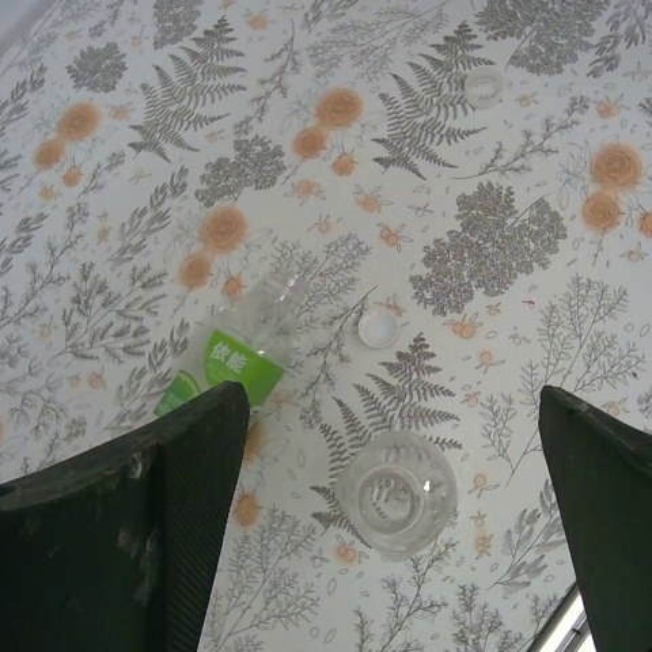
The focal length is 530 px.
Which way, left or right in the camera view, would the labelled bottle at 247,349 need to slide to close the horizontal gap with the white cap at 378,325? right
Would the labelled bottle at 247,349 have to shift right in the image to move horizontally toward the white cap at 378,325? yes
